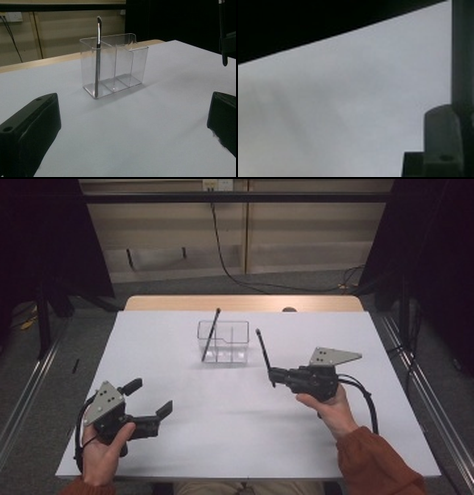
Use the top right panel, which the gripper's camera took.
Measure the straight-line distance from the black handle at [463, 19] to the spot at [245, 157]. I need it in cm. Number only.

29.6

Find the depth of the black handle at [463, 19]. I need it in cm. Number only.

7.8

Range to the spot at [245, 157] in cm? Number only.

33.6

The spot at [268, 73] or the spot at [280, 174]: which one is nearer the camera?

spot at [280, 174]

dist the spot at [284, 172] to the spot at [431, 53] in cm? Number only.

22.3

